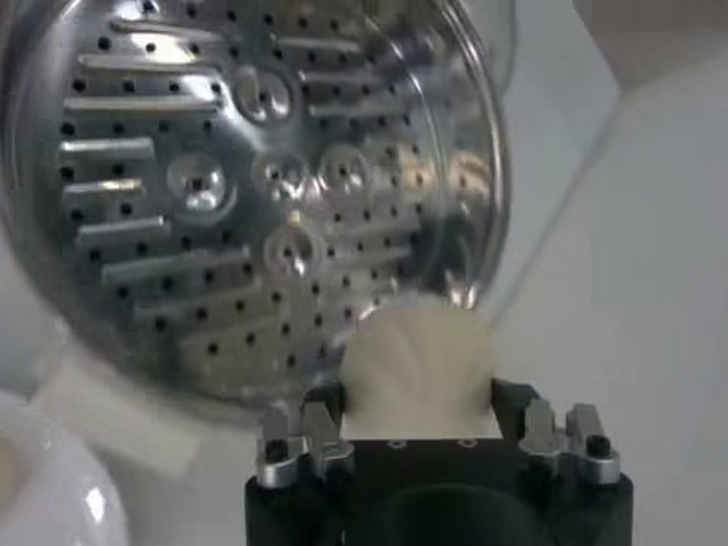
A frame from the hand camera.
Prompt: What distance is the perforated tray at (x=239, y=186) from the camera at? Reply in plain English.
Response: Maybe 32.5 cm.

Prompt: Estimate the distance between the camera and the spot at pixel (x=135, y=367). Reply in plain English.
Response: 25.5 cm, roughly.

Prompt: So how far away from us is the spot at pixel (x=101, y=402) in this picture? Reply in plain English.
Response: Looks like 24.0 cm.

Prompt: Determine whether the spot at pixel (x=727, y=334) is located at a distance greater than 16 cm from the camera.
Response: yes

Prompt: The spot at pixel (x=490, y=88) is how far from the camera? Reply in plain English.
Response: Looks like 33.6 cm.

